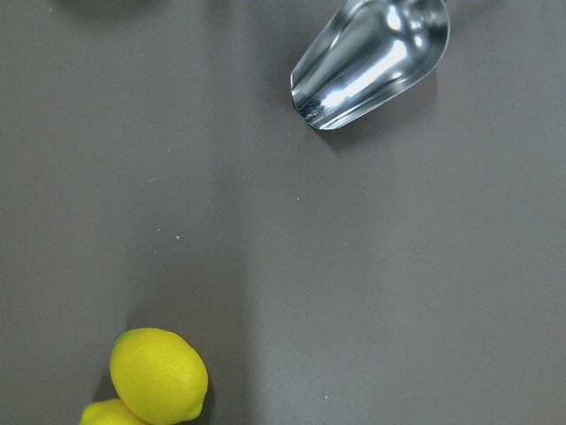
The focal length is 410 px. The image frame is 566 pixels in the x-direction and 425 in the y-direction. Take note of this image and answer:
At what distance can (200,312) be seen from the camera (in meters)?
0.378

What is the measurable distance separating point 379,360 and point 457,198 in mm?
163

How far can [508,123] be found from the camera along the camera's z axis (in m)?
0.376

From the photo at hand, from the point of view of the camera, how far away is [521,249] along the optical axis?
14.53 inches

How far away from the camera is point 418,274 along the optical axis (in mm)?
372

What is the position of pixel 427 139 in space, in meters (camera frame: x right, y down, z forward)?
(0.133, -0.066, 0.378)

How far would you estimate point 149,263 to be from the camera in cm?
38.3

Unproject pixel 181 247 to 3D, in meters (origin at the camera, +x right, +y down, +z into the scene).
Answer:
(-0.096, 0.034, 0.383)

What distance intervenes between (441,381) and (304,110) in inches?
10.76

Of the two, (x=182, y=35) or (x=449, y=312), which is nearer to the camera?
(x=449, y=312)

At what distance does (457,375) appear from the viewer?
365mm

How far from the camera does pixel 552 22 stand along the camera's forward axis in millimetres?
380

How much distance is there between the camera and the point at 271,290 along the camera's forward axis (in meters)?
0.376

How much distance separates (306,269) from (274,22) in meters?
0.237

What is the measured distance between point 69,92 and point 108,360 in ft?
0.849

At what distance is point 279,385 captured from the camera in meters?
0.371

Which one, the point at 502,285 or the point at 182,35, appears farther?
the point at 182,35

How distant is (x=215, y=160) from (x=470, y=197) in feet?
0.780

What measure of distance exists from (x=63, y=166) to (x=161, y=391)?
0.230m

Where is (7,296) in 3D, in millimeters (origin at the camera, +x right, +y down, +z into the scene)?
(-263, 81, 387)
